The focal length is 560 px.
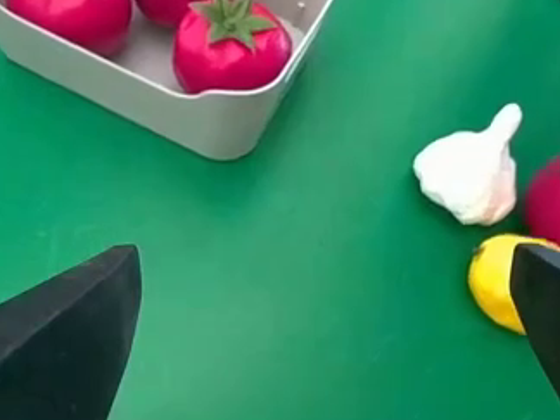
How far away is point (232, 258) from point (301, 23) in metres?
0.172

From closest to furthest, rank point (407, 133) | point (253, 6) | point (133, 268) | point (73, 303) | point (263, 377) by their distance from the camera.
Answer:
1. point (73, 303)
2. point (133, 268)
3. point (263, 377)
4. point (253, 6)
5. point (407, 133)

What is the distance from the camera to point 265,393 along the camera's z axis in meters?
0.287

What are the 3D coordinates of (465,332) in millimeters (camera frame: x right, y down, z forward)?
(103, 68, 317)

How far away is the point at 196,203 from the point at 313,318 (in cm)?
9.3

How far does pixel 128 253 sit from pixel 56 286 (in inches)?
0.73

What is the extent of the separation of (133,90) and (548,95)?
0.292 metres

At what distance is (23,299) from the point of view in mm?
81

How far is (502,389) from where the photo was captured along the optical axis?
0.307 m

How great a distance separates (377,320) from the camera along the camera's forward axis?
1.024 feet

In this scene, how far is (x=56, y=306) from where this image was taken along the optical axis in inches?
3.07

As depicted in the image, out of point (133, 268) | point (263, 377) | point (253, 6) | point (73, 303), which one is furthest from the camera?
point (253, 6)

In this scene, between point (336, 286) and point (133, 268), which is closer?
point (133, 268)

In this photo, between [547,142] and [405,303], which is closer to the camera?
[405,303]

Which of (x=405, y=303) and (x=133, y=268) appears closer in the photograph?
(x=133, y=268)

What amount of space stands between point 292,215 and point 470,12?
0.229m

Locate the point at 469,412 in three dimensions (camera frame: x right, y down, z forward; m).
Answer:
(0.099, 0.106, 0.299)

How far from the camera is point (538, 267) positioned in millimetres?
100

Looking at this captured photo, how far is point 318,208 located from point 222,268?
69 millimetres

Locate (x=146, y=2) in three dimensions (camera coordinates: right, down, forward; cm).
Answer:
(-8.1, -12.6, 33.2)

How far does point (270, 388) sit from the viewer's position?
0.948 feet

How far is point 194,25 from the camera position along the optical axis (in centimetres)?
30.1

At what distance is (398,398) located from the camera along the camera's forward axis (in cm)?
29.7
